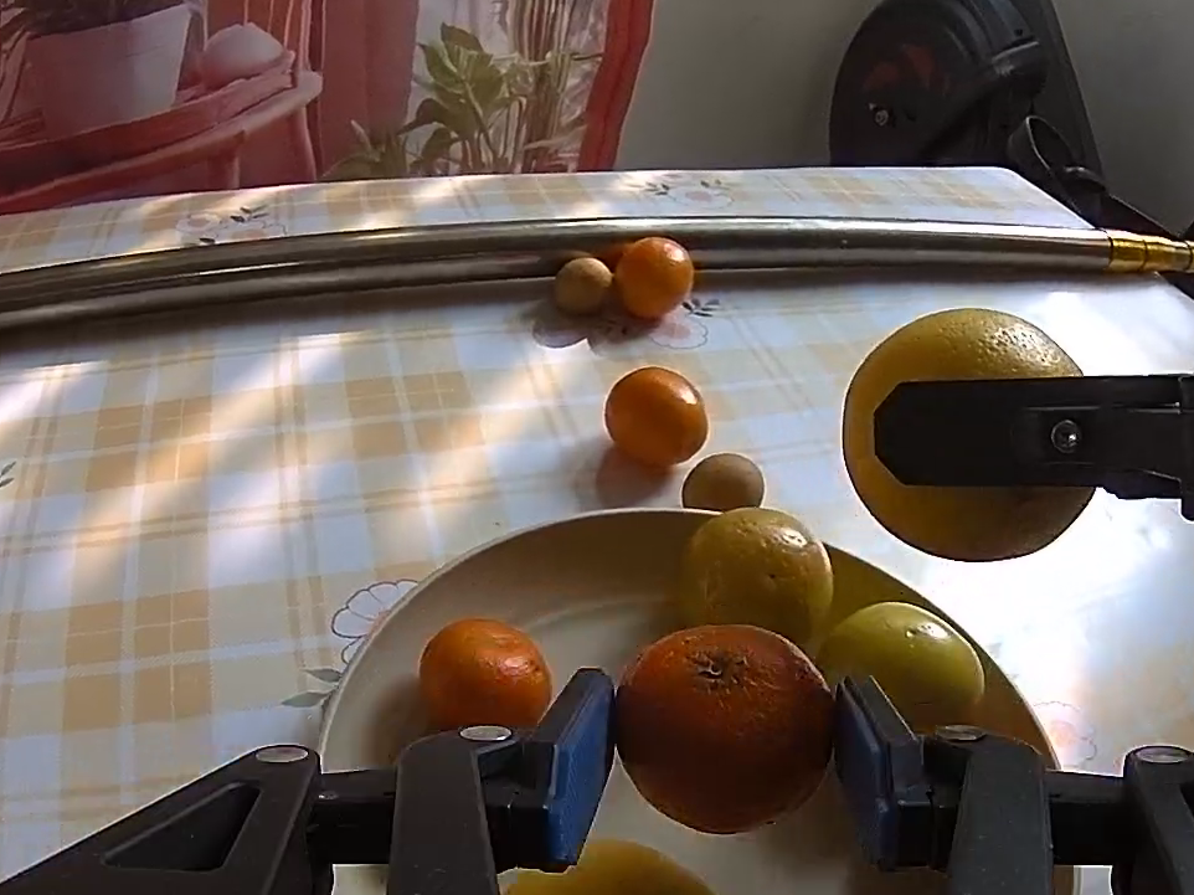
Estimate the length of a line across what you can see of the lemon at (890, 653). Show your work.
Real span ≈ 4.3 cm
Endpoints: (836, 625), (978, 699)
Span in pixels = √((978 − 836)² + (699 − 625)²) = 160 px
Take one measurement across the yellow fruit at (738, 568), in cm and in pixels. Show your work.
Real span ≈ 4.2 cm
Endpoints: (683, 558), (832, 585)
Span in pixels = √((832 − 683)² + (585 − 558)²) = 151 px
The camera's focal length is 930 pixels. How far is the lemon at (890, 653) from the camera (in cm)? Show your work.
Distance from the camera = focal length × real span ÷ span in pixels = 930 × 4.3 ÷ 160 = 25.0 cm
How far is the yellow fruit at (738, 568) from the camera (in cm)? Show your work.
Distance from the camera = focal length × real span ÷ span in pixels = 930 × 4.2 ÷ 151 = 25.9 cm
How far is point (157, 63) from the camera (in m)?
0.549
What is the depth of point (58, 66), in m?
0.479
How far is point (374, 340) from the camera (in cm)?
36.7
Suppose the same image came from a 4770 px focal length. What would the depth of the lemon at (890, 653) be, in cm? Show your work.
Distance from the camera = focal length × real span ÷ span in pixels = 4770 × 4.3 ÷ 160 = 128.2 cm
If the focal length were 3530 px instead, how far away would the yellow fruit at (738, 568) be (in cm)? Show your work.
Distance from the camera = focal length × real span ÷ span in pixels = 3530 × 4.2 ÷ 151 = 98.2 cm
